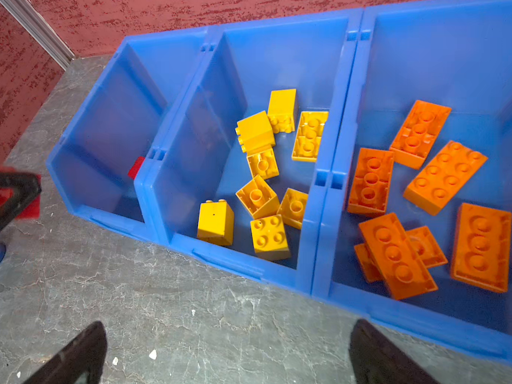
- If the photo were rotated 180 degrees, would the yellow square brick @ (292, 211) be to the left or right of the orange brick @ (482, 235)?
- Right
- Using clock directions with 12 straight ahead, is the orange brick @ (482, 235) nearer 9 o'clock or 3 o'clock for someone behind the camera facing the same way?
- 3 o'clock
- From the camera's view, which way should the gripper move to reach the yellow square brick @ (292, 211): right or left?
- Right
